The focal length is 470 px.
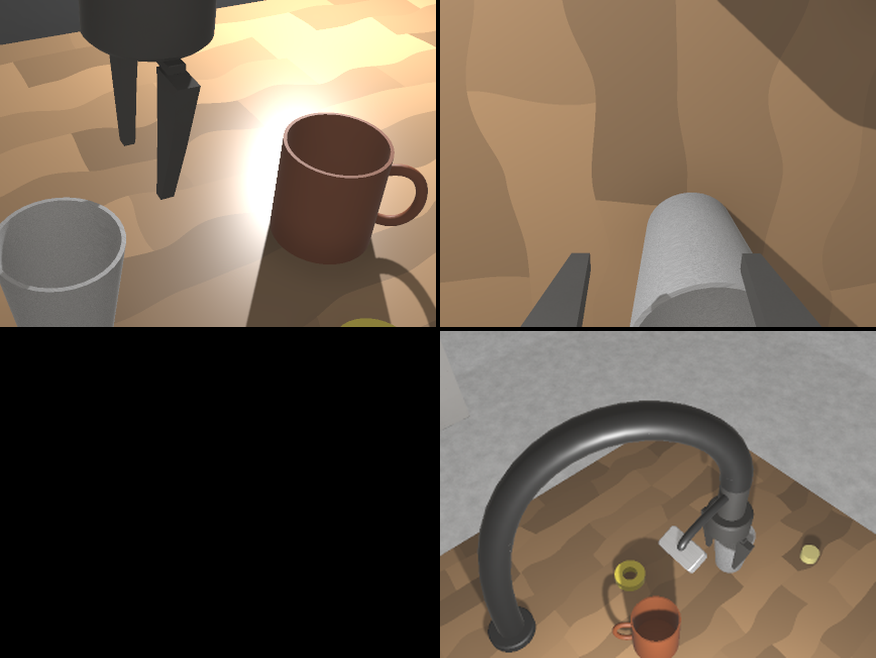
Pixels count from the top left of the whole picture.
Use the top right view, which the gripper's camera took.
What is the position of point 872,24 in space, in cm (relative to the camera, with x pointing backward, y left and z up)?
(-27.3, -12.4, 8.0)

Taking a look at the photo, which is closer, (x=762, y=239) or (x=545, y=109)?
(x=545, y=109)

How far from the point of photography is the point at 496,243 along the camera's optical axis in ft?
1.083

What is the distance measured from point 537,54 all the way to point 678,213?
0.127m

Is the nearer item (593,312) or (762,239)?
(762,239)

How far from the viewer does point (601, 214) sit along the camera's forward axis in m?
0.323

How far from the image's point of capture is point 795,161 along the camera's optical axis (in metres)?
0.312

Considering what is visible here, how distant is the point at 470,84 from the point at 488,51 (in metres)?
0.024

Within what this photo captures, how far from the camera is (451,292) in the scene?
34.7cm

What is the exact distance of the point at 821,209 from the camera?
0.330 meters

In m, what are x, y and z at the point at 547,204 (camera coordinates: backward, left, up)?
(-0.318, 0.075, -0.028)

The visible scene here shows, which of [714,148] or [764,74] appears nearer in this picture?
[764,74]

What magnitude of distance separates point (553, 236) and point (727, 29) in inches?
7.11

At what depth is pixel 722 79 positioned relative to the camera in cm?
28.4

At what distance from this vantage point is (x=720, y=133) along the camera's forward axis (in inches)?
11.82

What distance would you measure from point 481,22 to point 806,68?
0.624 ft

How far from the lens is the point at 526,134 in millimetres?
294

